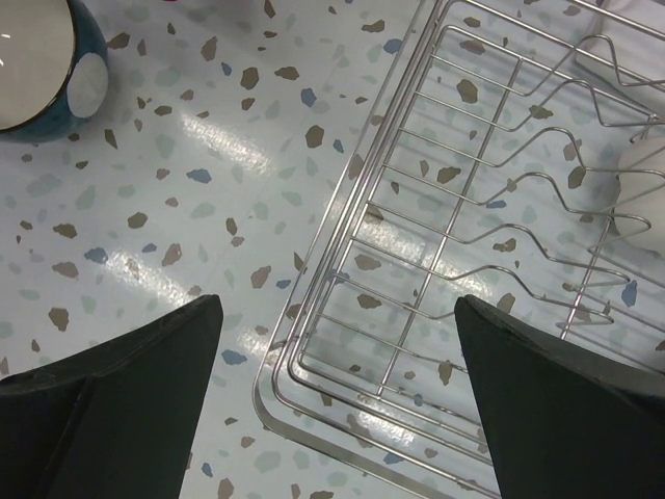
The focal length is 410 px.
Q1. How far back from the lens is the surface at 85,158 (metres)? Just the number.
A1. 0.322

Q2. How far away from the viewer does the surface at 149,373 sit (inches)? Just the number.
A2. 3.8

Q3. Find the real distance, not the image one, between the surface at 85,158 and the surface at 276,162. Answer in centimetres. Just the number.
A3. 15.3

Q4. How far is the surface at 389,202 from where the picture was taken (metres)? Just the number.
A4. 0.325

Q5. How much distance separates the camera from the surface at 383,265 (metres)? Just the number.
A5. 0.323

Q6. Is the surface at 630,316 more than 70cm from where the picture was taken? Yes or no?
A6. No

